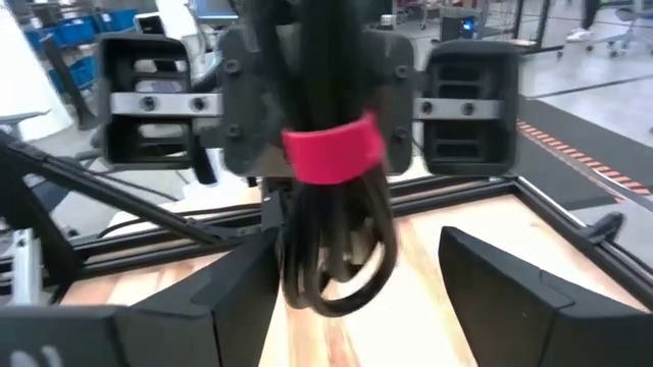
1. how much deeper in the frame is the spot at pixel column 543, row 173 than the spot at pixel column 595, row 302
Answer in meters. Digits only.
1.99
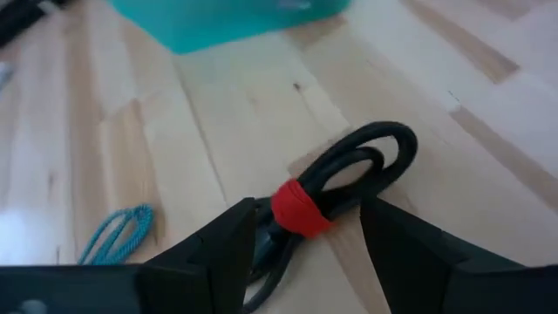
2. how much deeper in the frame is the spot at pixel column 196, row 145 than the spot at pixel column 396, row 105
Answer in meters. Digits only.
0.04
